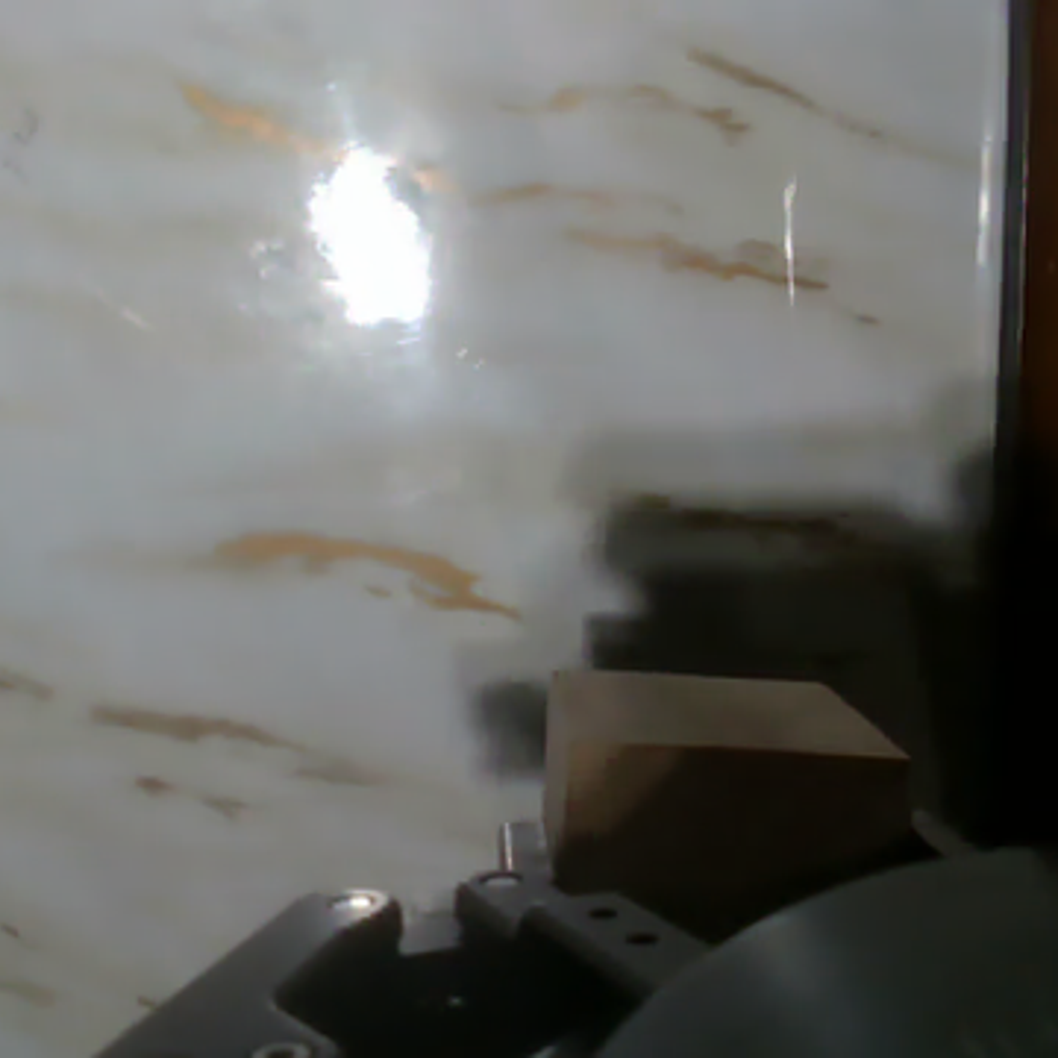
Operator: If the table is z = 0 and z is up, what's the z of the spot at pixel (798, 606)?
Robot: About 0.0 inches
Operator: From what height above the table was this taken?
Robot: About 18.4 inches
